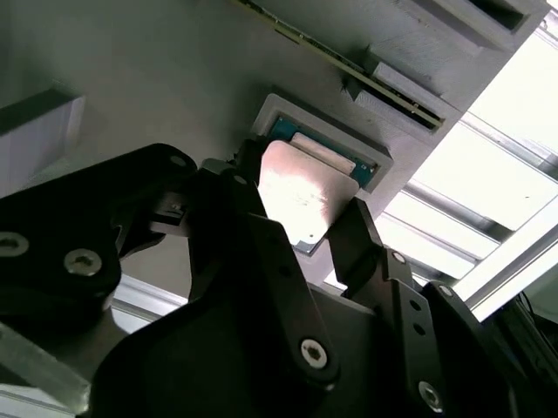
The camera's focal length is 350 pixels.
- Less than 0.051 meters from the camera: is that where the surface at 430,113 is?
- No
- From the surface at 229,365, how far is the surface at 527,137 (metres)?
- About 0.160 meters
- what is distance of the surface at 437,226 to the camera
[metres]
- About 0.179 meters
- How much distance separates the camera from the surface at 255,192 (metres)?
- About 0.109 meters
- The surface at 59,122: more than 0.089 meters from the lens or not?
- Yes
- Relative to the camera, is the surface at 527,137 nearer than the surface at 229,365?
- No
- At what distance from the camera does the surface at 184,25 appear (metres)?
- About 0.128 meters
